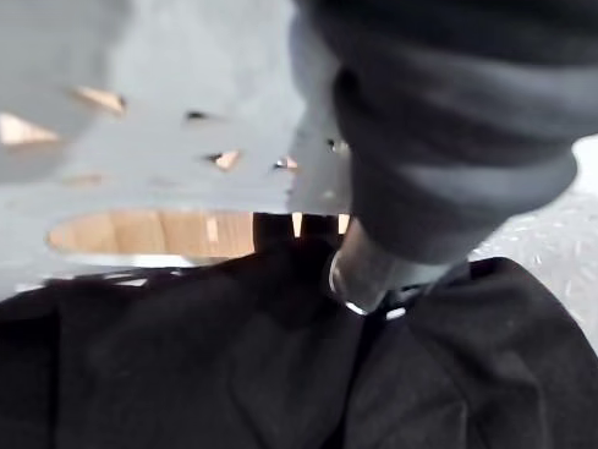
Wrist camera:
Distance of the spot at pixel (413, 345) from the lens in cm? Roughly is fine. roughly 13 cm
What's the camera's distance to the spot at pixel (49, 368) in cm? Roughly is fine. roughly 12 cm
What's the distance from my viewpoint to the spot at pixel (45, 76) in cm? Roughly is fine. roughly 6 cm
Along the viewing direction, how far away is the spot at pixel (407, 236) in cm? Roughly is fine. roughly 7 cm
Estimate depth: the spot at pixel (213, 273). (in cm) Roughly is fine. roughly 13 cm
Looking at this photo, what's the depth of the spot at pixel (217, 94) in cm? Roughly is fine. roughly 7 cm
